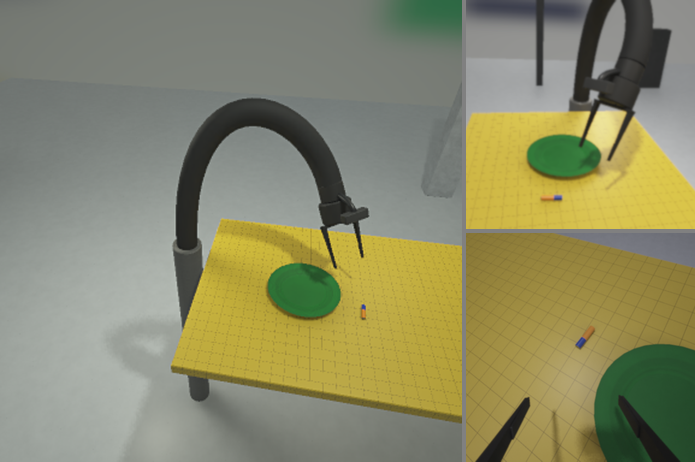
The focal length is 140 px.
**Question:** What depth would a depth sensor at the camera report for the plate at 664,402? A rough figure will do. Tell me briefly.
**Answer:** Close to 8 inches.

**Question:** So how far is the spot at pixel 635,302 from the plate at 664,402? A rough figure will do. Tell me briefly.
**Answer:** About 7 inches apart.

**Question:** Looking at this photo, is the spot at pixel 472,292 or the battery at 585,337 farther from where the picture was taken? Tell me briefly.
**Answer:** The spot at pixel 472,292 is further.

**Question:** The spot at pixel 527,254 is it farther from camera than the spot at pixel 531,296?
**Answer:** Yes

